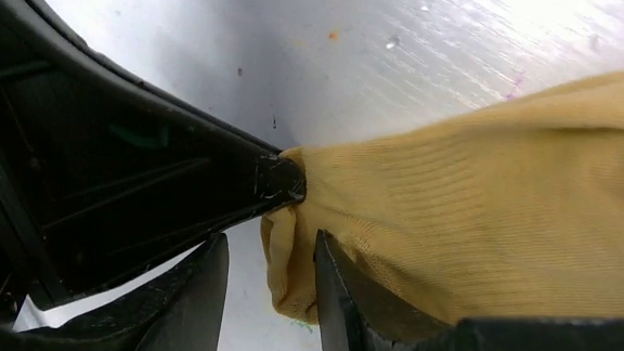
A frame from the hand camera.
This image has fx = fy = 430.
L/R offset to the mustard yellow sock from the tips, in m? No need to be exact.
0.06 m right
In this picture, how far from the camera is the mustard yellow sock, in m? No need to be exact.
0.11 m
